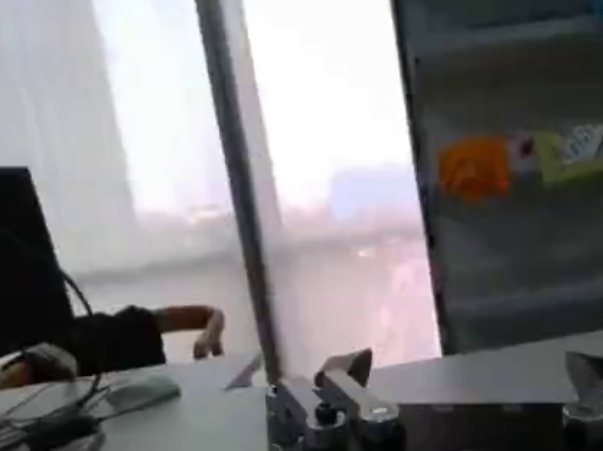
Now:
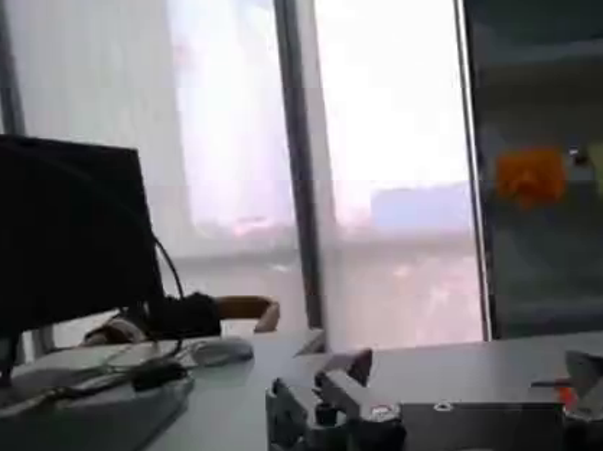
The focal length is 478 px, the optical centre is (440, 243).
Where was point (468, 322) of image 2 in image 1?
[423, 318]
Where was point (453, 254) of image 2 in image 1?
[404, 243]
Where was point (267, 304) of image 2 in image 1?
[209, 315]
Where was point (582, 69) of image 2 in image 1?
[521, 53]
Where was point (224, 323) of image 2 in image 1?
[166, 336]
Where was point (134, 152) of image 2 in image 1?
[27, 170]
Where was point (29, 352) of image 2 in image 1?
out of view
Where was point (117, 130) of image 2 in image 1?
[23, 133]
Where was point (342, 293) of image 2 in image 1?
[291, 294]
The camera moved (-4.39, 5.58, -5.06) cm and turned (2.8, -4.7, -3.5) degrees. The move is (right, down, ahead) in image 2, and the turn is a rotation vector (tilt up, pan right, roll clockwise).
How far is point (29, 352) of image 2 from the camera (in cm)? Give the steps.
Same point in image 1: out of view, so can't triangulate
Depth: about 205.1 cm
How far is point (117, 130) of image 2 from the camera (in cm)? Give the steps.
Same point in image 1: (23, 133)
Lens distortion: small
With the camera's turn undone = (23, 133) rotated by (-2.8, 4.7, 3.5) degrees = (98, 141)
Disparity in x = 98 - 117 = -19 px
Pixels from centre = 98 - 440 = -342 px
Depth = (focal length * move right - pixels from centre * move ahead) / disparity = (478 * (-4.39) - (-342) * (-5.06)) / (-19) = (-2098.42 - 1730.52) / (-19) = -3828.94 / (-19) = 201.5 cm
